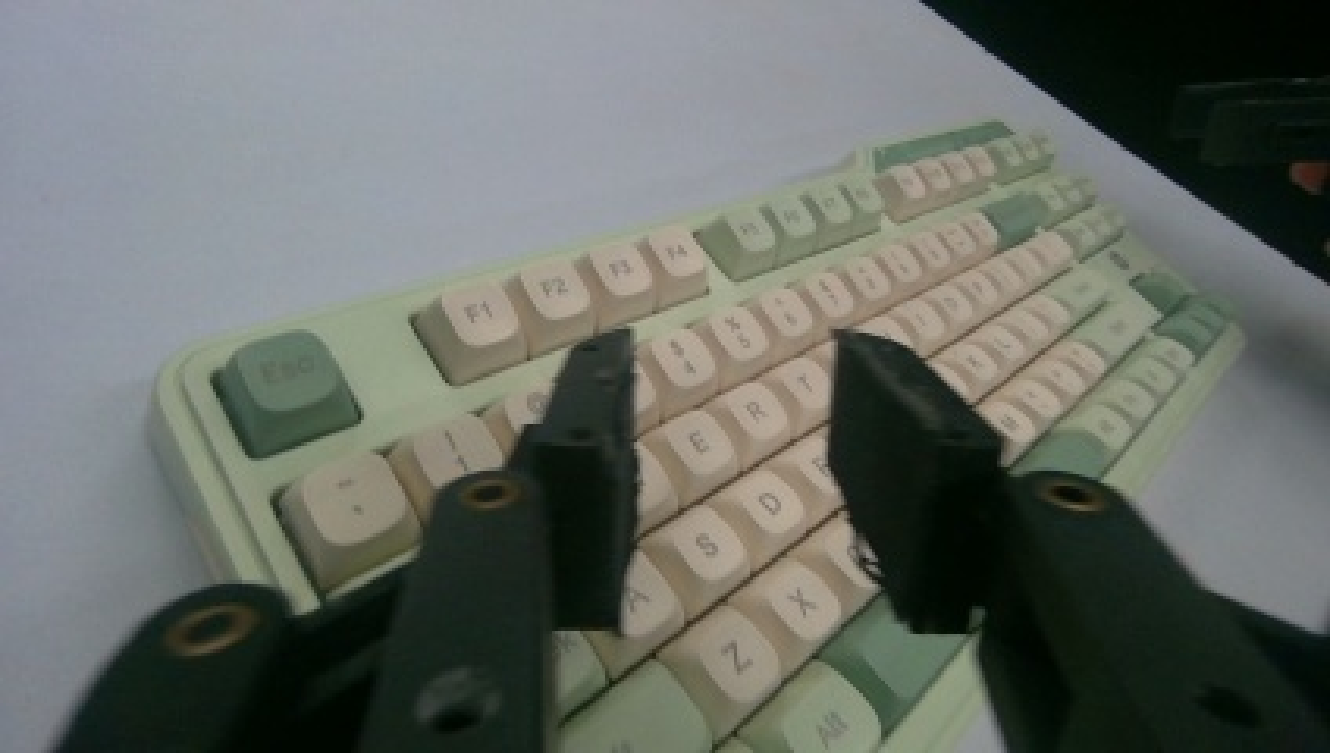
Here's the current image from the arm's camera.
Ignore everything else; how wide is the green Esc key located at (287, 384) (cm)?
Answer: 2.0 centimetres
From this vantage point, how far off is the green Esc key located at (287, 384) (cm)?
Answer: 11.7 centimetres
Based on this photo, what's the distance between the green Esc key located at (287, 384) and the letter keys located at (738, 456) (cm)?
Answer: 9.0 centimetres
